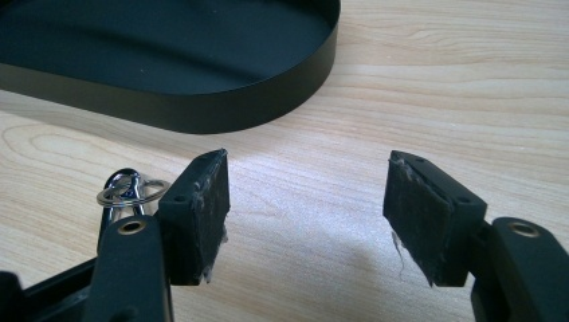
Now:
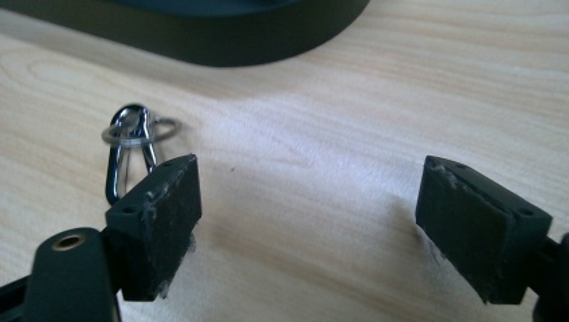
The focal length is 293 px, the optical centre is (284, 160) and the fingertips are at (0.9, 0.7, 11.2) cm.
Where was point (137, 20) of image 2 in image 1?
[133, 99]
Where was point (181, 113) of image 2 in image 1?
[169, 175]
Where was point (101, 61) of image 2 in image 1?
[97, 132]
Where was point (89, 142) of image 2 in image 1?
[83, 205]
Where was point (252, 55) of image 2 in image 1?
[232, 123]
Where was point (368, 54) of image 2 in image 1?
[330, 117]
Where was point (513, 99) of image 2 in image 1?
[452, 150]
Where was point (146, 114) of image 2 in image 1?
[138, 177]
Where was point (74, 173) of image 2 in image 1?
[67, 235]
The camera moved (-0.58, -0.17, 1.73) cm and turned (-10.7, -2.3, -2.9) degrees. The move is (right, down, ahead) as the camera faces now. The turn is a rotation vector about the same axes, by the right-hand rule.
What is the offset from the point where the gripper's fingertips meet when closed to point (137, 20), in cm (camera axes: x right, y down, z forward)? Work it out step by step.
Same point in image 1: (133, 99)
Lens distortion: small
Corrected for the turn = (133, 99) rotated by (10.7, 2.3, 2.9) degrees = (144, 33)
Disparity in y = 33 − 20 = 13 px
Pixels from centre = 33 − 160 = -127 px
Depth = (focal length × move down − pixels from centre × move ahead) ÷ disparity = (293 × (-0.17) − (-127) × 1.73) ÷ 13 = (-49.81 − (-219.71)) ÷ 13 = 169.9 ÷ 13 = 13.1 cm
Right of the camera = (x − centre x) × depth ÷ focal length = (137 − 284) × 13.1 ÷ 293 = -6.6 cm
Down from the camera = (y − centre y) × depth ÷ focal length = (20 − 160) × 13.1 ÷ 293 = -6.3 cm
From the fingertips = (right, down, depth) − fingertips = (-6.6, -6.3, 13.1) − (0.9, 0.7, 11.2) = (-7.5, -7.0, 1.9) cm
If I closed now, would that point be between the fingertips? no
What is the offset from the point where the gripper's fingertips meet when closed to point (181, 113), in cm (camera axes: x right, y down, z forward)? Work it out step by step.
Same point in image 1: (169, 175)
Lens distortion: small
Corrected for the turn = (169, 175) rotated by (10.7, 2.3, 2.9) degrees = (182, 115)
Disparity in y = 115 − 113 = 2 px, too small to triangulate
Estimated depth ≈ 13.2 cm
Right of the camera = (x − centre x) × depth ÷ focal length = (181 − 284) × 13.2 ÷ 293 = -4.6 cm
Down from the camera = (y − centre y) × depth ÷ focal length = (113 − 160) × 13.2 ÷ 293 = -2.1 cm
From the fingertips = (right, down, depth) − fingertips = (-4.6, -2.1, 13.2) − (0.9, 0.7, 11.2) = (-5.5, -2.8, 2.0) cm
If I closed now, would that point be between the fingertips? no
